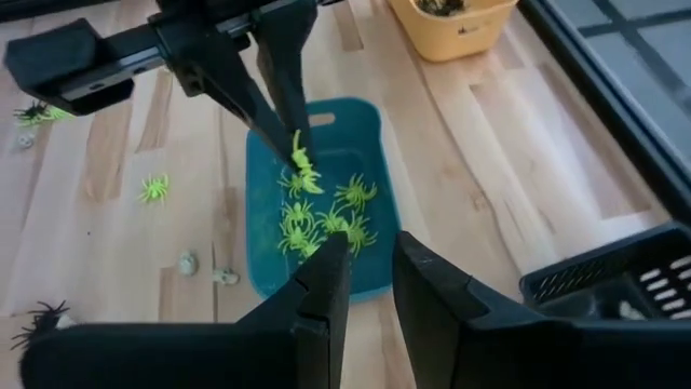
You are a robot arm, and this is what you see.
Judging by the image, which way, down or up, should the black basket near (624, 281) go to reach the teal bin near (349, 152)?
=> up
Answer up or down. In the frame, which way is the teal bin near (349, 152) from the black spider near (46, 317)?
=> up
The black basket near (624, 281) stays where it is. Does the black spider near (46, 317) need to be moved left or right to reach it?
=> right
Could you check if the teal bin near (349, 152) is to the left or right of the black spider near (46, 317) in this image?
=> right
